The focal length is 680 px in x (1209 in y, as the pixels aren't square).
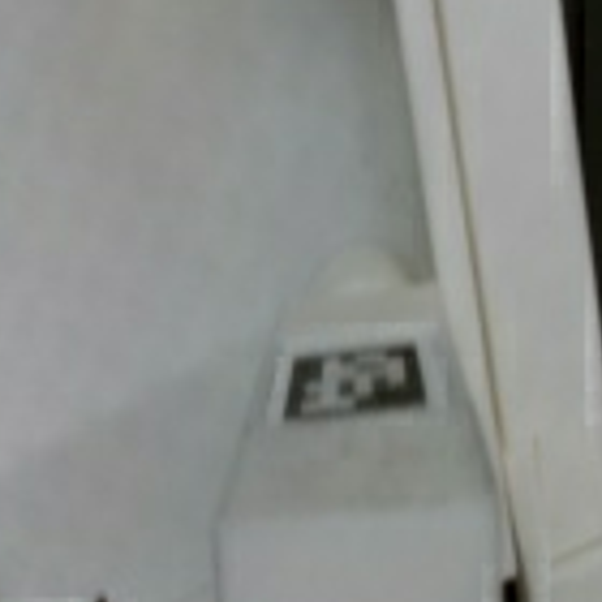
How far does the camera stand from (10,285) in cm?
16.3

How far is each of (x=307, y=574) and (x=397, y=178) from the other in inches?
3.49

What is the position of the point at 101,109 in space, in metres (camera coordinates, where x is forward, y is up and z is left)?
(0.156, 0.024, 0.044)

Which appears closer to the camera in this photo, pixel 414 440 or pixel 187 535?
pixel 414 440

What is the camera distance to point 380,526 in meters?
0.068

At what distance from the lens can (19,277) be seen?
162 mm

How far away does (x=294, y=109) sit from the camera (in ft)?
0.496

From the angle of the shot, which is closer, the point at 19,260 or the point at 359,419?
the point at 359,419

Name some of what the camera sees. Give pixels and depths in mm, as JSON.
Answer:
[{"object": "panel", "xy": [79, 187], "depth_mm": 158}]

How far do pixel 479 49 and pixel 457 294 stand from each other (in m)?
0.025

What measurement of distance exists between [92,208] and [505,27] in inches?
3.69

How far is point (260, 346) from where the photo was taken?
6.25 inches

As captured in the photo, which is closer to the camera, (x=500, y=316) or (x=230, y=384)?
(x=500, y=316)

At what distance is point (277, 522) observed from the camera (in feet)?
0.230

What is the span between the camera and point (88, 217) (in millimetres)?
159

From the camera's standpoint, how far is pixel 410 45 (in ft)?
0.399

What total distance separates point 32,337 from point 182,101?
0.158 ft

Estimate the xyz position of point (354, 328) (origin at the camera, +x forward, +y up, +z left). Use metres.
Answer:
(0.115, -0.003, -0.009)
